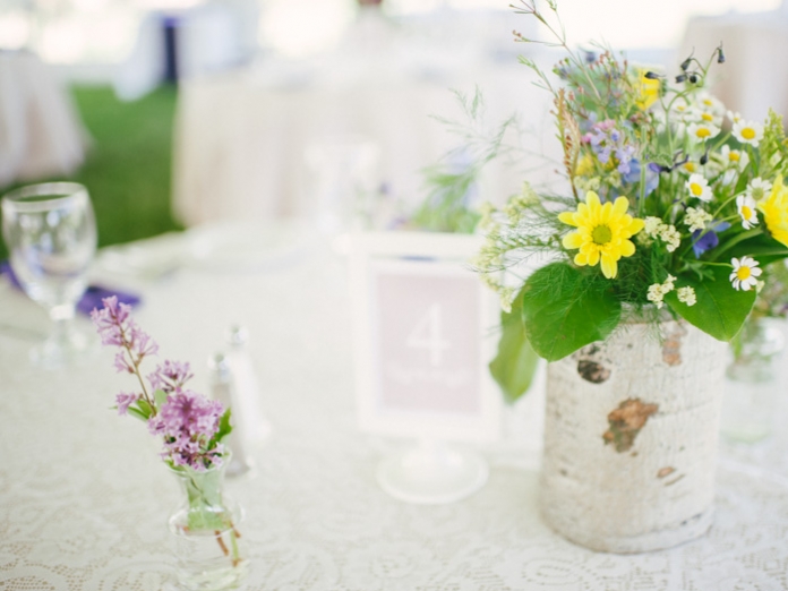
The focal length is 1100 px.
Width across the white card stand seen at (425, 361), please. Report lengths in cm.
10.5 cm
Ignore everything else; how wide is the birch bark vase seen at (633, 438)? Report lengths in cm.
11.8 cm
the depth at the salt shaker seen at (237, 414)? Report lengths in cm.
85.5 cm
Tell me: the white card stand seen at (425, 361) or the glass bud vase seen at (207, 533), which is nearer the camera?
The glass bud vase
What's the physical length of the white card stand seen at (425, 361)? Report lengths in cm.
20.9 cm
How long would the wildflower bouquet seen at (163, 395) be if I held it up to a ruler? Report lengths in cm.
12.6 cm
